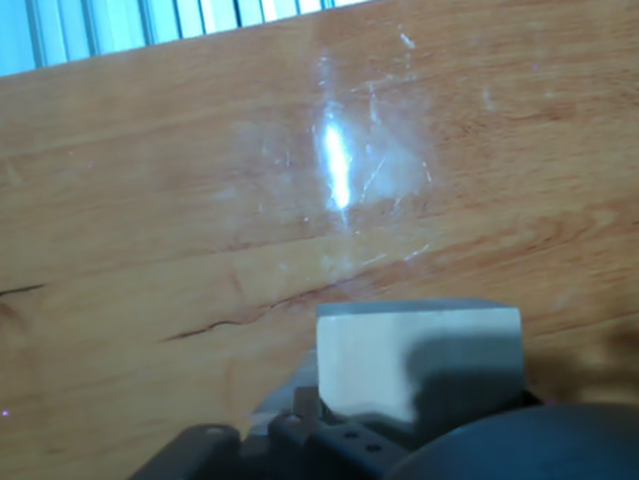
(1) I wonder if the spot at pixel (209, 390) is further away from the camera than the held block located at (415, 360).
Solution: yes
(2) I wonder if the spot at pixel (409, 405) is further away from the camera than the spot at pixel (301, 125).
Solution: no
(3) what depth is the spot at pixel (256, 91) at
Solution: 51.1 centimeters
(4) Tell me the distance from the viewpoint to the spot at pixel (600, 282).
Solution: 48.9 centimeters
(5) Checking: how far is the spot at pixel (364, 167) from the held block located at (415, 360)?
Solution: 34.4 centimeters
